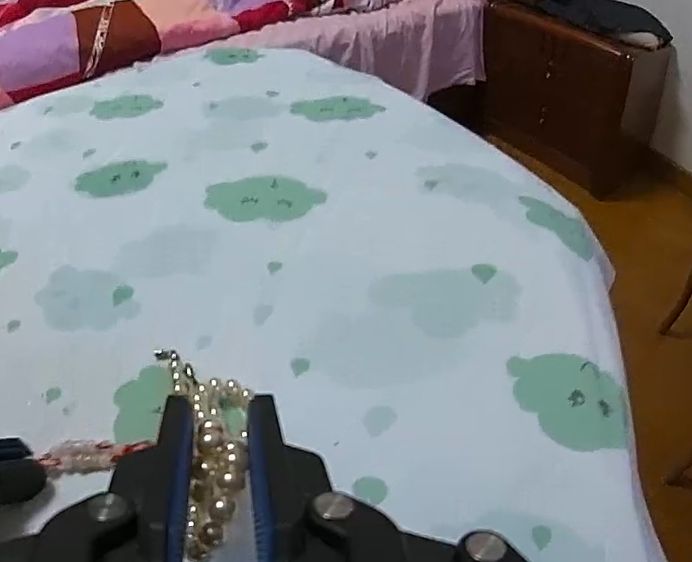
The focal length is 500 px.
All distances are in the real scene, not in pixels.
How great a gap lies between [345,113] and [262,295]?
189mm

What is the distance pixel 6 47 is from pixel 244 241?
924mm

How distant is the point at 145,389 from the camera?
0.19 meters

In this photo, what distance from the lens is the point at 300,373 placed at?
0.20m

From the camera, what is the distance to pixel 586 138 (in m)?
1.34

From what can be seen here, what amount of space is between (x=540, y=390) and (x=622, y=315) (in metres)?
1.07

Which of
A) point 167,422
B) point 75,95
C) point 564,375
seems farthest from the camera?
point 75,95

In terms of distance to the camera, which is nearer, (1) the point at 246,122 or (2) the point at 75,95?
(1) the point at 246,122

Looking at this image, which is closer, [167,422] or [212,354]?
[167,422]

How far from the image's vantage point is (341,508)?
0.258ft

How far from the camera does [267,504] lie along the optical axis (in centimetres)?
8.1

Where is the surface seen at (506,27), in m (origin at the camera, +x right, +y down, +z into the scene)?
(0.544, -0.765, 1.367)

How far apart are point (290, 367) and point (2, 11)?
1.29 meters

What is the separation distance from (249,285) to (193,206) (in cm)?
7.9

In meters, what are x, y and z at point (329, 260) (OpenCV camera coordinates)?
(-0.008, -0.010, 0.245)

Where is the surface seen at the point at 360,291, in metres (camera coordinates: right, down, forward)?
(0.007, 0.005, 0.228)

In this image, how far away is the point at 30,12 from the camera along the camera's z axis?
0.93 m

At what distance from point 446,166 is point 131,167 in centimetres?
21.1

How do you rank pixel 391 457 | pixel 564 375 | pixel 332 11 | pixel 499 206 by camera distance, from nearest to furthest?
1. pixel 391 457
2. pixel 564 375
3. pixel 499 206
4. pixel 332 11

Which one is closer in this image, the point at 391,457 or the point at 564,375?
the point at 391,457

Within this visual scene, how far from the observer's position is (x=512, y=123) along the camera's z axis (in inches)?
60.47

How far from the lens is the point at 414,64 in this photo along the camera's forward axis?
1.33 metres

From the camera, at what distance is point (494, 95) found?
1530 mm
